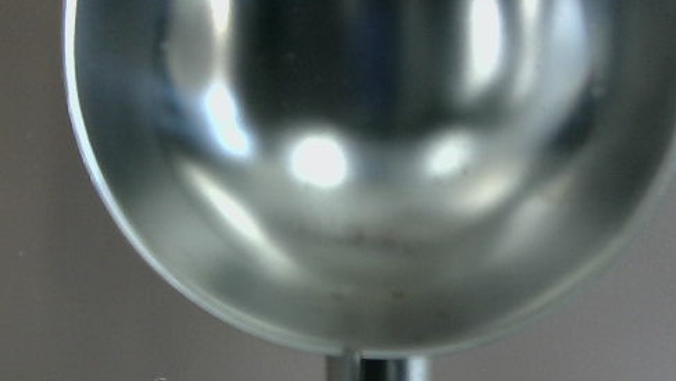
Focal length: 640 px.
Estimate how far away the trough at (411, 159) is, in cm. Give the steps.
Actual size ≈ 10.5 cm
Edge pixels: (83, 159), (673, 159)
Size in pixels = 673 - 83 = 590 px
Depth = focal length · actual size / size in pixels = 640 · 10.5 / 590 = 11.4 cm
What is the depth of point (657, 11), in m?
0.116
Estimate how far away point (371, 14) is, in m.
0.110
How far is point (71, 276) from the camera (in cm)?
32.0
